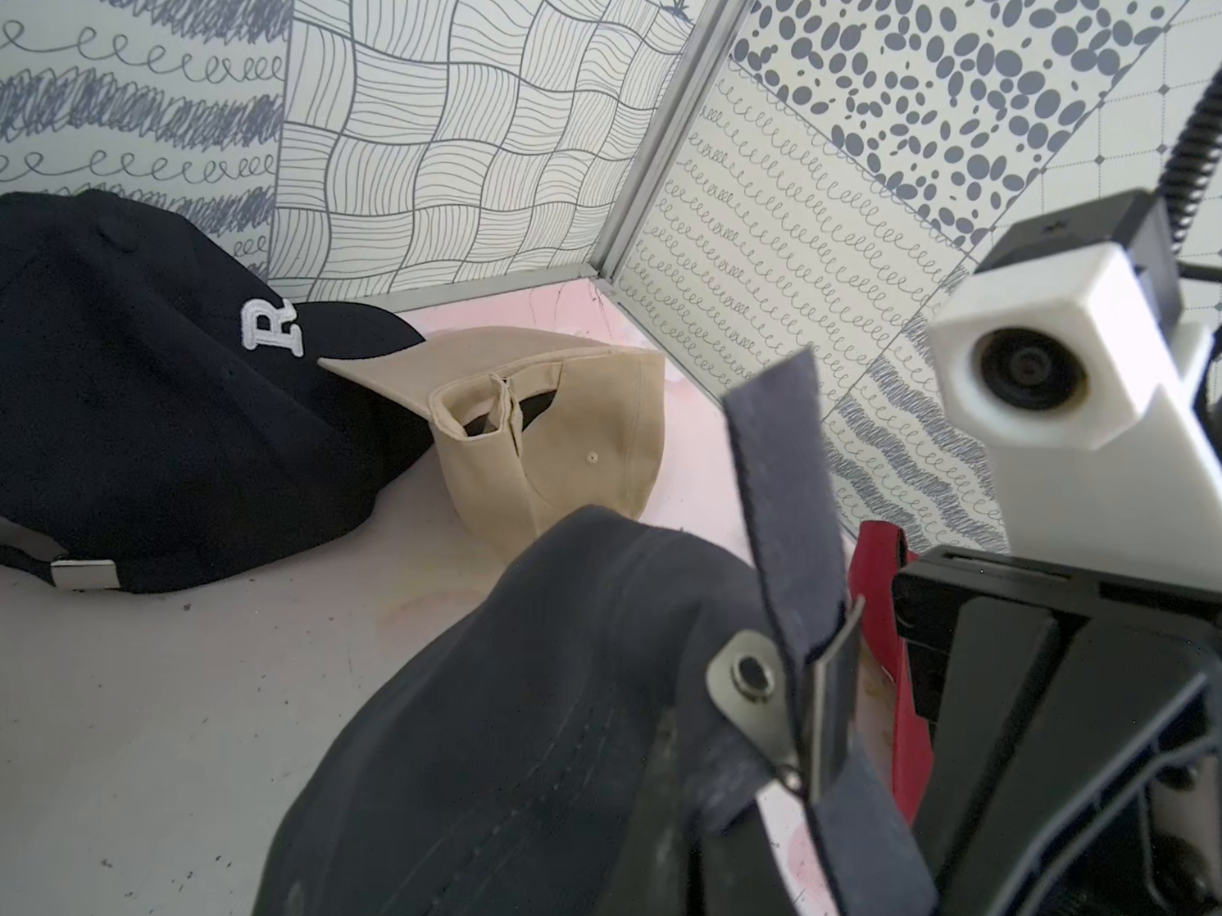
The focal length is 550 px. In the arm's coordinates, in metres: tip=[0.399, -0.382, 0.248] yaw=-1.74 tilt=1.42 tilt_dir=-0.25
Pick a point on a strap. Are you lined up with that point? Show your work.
Strap: pixel (777, 472)
Where the gripper would land if lowered vertically: (694, 735)
Error right in the image: about -0.017 m (measured parallel to the ground, though from here the point appears right of the landing spot)
Error up in the image: about 0.003 m
Image right, in the arm's axes = (cos(yaw), sin(yaw)) = (cos(-1.74), sin(-1.74)) = (-0.168, -0.986)
Image up, in the arm's axes = (-sin(yaw), cos(yaw)) = (0.986, -0.168)
Move = error right * image right + error up * image up = -0.017 * (-0.168, -0.986) + 0.003 * (0.986, -0.168) = (0.006, 0.016) m
Goal = tip + move = (0.399, -0.382) + (0.006, 0.016) = (0.405, -0.366) m
Length of the move = sqrt(0.006^2 + 0.016^2) = 0.017 m
Lined up (within 0.02 m)? 0.017 < 0.02, so yes
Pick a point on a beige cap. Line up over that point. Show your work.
Beige cap: pixel (547, 431)
Where the gripper would land if lowered vertically: (694, 735)
Error right in the image: about -0.024 m
Error up in the image: about 0.273 m
Image right, in the arm's axes = (cos(yaw), sin(yaw)) = (cos(-1.74), sin(-1.74)) = (-0.168, -0.986)
Image up, in the arm's axes = (-sin(yaw), cos(yaw)) = (0.986, -0.168)
Move = error right * image right + error up * image up = -0.024 * (-0.168, -0.986) + 0.273 * (0.986, -0.168) = (0.273, -0.022) m
Goal = tip + move = (0.399, -0.382) + (0.273, -0.022) = (0.672, -0.404) m
Length of the move = sqrt(0.273^2 + (-0.022)^2) = 0.274 m
Lined up already (within 0.02 m)? 0.274 >= 0.02, so no
